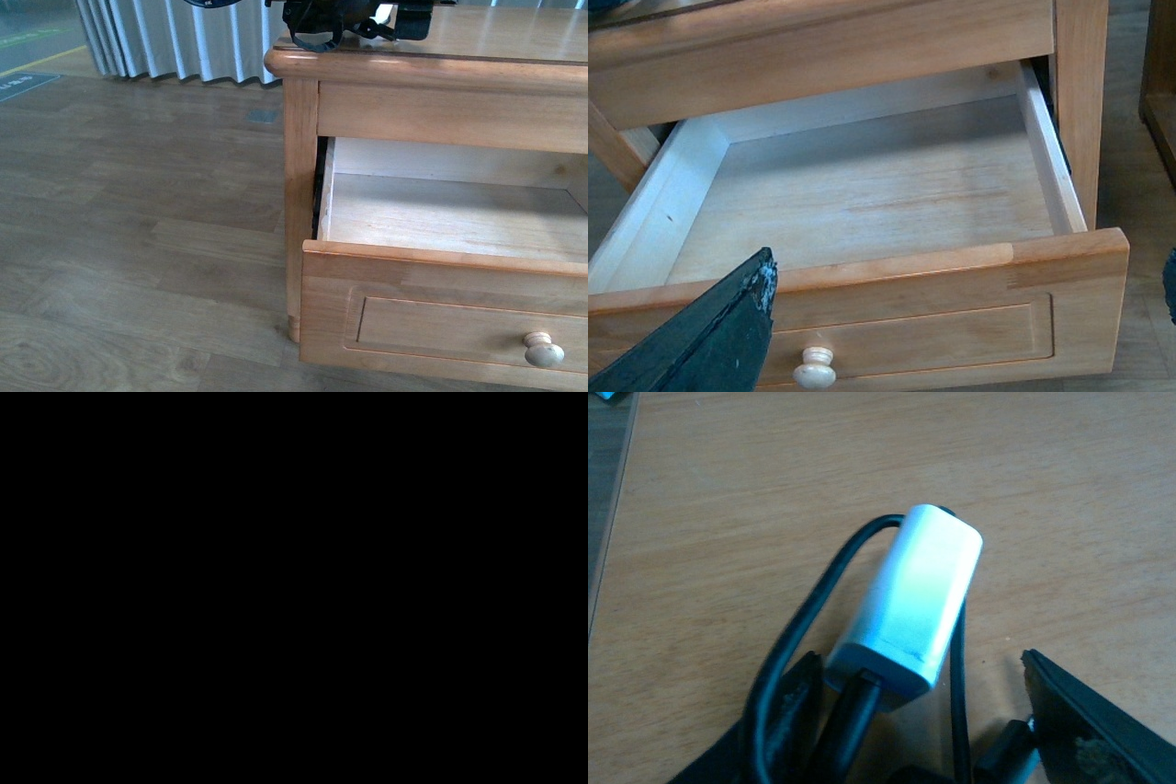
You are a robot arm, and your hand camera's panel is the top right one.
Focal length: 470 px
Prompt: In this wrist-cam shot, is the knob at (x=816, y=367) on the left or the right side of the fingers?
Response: That's left.

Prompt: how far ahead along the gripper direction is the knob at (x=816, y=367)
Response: Close to 98 mm.

